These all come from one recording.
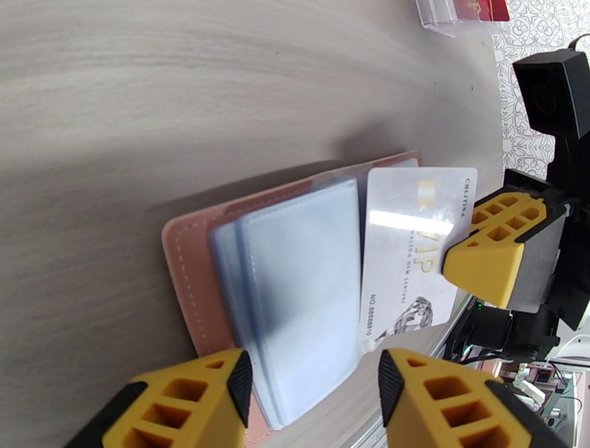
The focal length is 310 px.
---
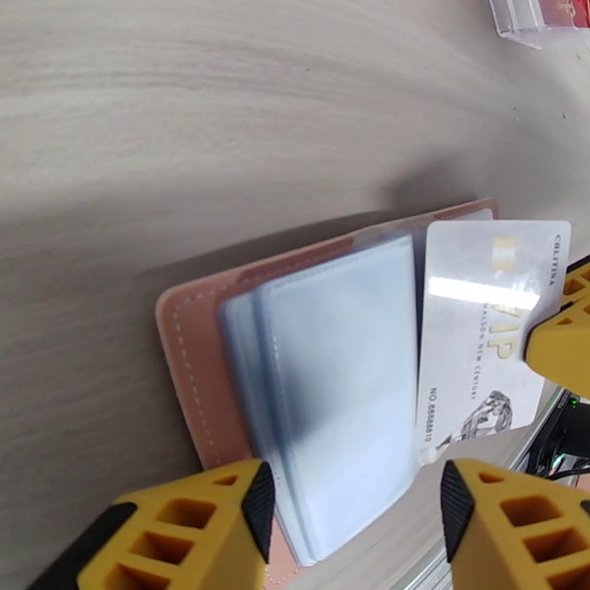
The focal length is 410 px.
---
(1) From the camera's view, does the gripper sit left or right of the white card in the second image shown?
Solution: Left
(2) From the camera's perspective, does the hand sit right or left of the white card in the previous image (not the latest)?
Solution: Left
